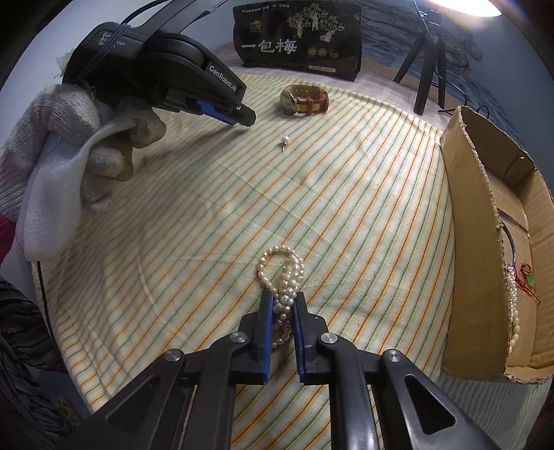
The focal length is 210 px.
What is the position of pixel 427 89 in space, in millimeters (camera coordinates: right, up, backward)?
(232, 236, -207)

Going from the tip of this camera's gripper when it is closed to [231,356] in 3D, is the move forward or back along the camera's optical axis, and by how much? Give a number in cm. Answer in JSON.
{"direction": "back", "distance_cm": 6.1}

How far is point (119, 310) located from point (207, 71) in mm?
179

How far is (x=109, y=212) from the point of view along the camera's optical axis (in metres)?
0.173

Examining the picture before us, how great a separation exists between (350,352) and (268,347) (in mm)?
31

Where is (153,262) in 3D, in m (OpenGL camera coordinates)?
(-0.098, -0.017, -0.145)

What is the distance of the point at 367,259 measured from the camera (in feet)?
0.443

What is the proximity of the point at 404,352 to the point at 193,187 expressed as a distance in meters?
0.207

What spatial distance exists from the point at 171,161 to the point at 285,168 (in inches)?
4.81

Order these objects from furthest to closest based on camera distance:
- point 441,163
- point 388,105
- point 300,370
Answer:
1. point 388,105
2. point 441,163
3. point 300,370

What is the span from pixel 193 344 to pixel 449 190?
9.93 inches

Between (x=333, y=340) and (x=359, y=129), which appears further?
(x=359, y=129)

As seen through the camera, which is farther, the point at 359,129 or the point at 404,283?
the point at 359,129

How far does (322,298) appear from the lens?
0.414 feet

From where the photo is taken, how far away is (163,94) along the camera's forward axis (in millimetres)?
103

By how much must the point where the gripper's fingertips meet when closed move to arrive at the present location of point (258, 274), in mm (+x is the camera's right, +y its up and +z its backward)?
(-14, 15, -5)

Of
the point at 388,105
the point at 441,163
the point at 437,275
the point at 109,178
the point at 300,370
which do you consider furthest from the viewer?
the point at 388,105

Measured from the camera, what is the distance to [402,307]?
0.119 m

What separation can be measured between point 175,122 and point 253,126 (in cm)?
11.7

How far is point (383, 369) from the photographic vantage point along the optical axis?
2.37 inches

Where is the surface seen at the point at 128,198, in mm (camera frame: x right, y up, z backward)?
(-155, 43, -178)

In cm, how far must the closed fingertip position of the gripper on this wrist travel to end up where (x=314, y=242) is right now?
4.4

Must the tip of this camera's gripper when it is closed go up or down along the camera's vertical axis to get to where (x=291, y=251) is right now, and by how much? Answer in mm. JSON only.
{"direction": "up", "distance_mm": 29}

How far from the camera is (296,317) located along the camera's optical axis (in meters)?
0.098

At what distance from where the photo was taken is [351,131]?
19.6 cm

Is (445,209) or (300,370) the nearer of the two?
(300,370)

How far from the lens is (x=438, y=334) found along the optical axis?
0.106m
